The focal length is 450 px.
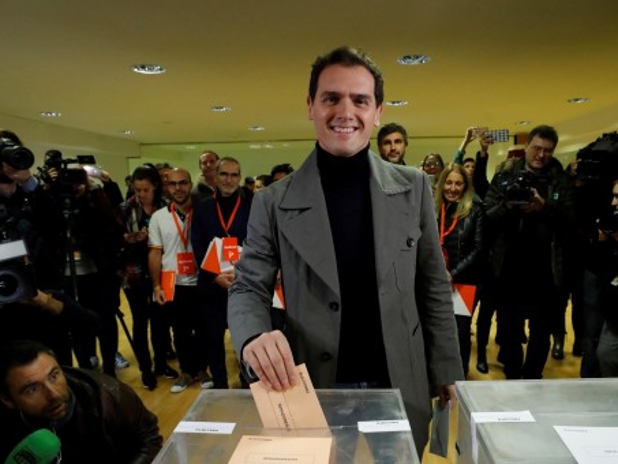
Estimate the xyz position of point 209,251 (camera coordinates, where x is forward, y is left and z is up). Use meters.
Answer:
(2.70, 0.58, -0.12)

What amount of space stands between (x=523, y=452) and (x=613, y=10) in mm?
3055

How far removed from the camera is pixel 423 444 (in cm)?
106

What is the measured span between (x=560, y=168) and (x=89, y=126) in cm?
835

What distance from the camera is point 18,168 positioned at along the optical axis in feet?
6.78

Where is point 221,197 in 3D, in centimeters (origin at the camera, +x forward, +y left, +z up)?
(286, 54, 22)

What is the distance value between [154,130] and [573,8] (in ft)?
26.0

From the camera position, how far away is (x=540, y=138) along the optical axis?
2.53 meters

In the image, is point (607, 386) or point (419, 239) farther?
point (419, 239)

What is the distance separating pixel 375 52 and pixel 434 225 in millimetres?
2875

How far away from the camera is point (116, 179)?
11.6m

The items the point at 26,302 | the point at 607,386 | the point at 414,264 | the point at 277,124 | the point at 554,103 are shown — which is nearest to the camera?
the point at 607,386

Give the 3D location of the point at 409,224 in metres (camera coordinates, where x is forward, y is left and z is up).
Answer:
(1.02, -0.24, 0.02)

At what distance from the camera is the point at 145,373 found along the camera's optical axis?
3.23 metres

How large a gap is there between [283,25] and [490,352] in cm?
290

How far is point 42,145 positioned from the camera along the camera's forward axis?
825 centimetres

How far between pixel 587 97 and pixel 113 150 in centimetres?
980

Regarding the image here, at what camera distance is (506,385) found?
31.7 inches

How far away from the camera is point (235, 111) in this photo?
260 inches

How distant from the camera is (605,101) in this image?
18.8ft

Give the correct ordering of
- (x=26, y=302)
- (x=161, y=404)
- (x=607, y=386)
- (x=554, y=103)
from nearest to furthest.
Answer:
(x=607, y=386) → (x=26, y=302) → (x=161, y=404) → (x=554, y=103)

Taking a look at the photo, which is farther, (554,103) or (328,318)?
(554,103)

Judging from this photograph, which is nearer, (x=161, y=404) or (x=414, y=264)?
(x=414, y=264)
